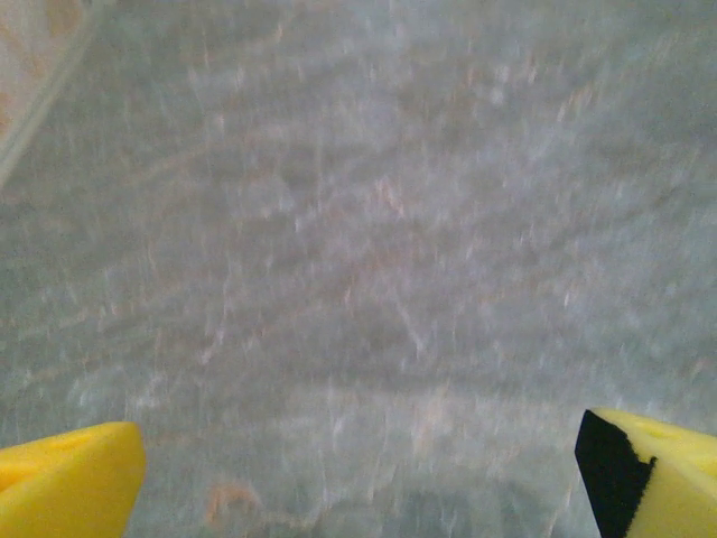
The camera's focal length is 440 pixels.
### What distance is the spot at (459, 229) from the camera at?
7.6 in

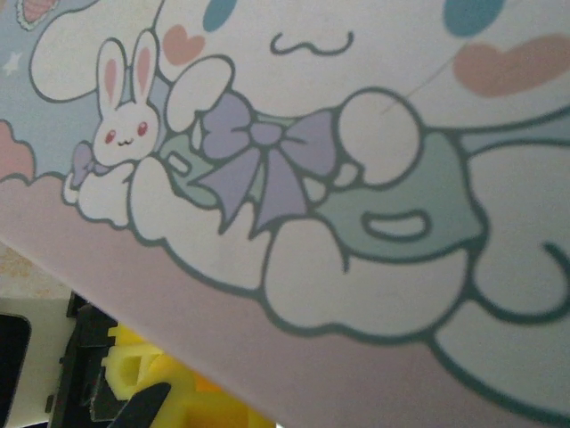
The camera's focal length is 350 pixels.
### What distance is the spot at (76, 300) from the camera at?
6.5 in

